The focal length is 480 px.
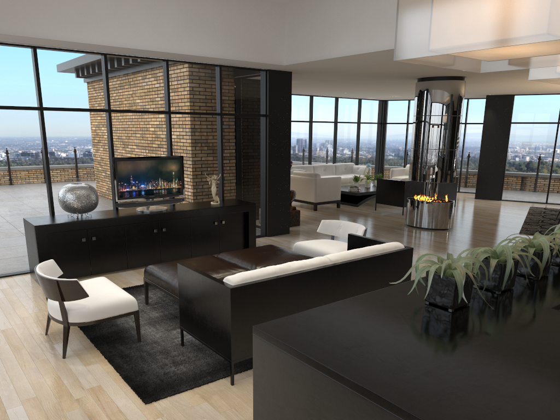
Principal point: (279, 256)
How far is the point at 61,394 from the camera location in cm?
339

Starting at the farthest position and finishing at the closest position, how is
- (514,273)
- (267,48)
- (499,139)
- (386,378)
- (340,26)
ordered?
(499,139)
(267,48)
(340,26)
(514,273)
(386,378)

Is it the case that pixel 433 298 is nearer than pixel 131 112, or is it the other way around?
pixel 433 298

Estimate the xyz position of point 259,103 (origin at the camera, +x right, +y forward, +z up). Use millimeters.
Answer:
(-333, 7830, 2476)

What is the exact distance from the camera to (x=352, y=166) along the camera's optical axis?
573 inches

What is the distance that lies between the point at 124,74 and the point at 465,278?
19.2ft

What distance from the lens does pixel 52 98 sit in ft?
19.6

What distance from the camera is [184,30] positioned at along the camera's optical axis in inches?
242

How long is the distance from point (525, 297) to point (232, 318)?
1.89 meters

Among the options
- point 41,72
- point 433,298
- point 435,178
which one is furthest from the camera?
point 435,178

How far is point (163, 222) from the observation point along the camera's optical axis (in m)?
6.47

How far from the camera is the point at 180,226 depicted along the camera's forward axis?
6.63 m

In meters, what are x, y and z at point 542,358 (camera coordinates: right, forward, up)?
(0.89, 1.64, -0.35)

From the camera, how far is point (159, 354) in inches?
156

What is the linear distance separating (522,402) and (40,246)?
17.7 ft

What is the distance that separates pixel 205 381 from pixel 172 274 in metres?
1.39

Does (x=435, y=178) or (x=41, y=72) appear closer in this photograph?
(x=41, y=72)

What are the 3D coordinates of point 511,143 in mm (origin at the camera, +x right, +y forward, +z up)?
(6093, 12730, 2972)

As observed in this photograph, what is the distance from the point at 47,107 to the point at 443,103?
251 inches

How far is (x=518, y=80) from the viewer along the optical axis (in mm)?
9019

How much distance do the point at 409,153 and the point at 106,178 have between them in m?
11.1

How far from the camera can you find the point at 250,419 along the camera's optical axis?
3.12 meters

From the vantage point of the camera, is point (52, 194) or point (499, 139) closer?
point (52, 194)
